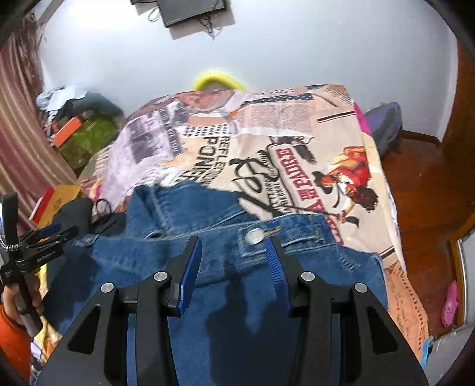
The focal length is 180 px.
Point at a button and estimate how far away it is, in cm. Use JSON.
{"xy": [254, 236], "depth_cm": 16.9}
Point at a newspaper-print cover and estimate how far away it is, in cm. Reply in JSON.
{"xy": [267, 148], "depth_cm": 38.9}
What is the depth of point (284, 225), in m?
0.167
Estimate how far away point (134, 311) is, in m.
0.062
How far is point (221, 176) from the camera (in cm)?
35.8
